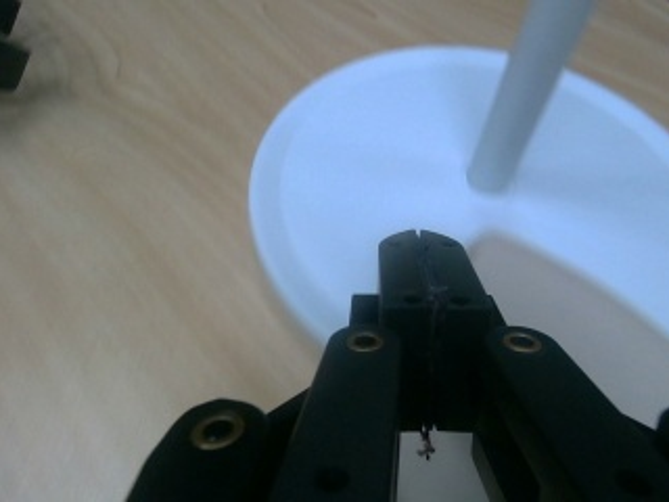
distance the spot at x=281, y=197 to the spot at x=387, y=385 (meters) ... 0.145
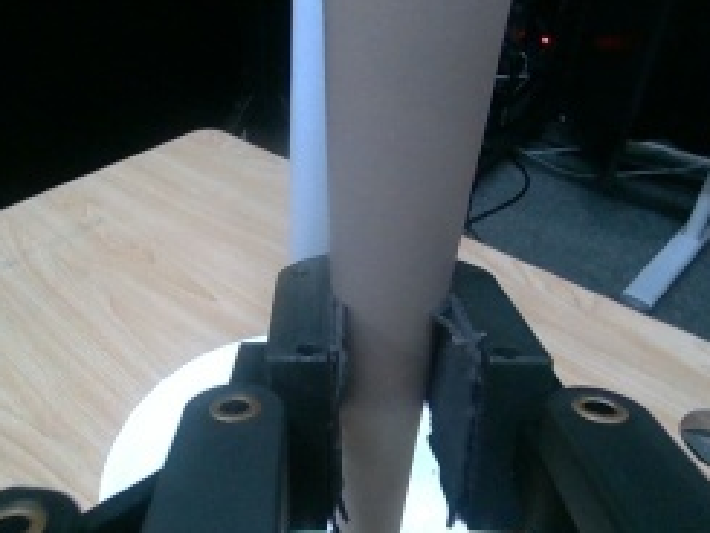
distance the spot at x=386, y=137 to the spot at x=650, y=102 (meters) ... 2.121
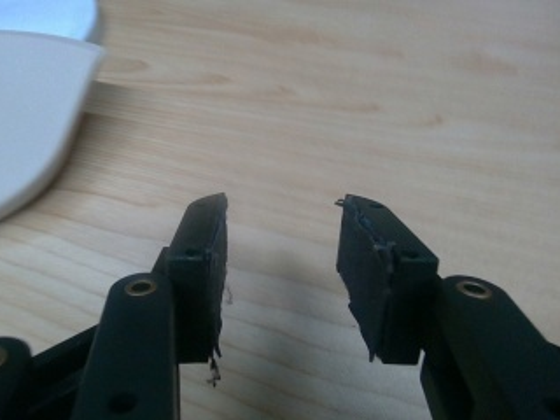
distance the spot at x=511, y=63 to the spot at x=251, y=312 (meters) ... 0.233
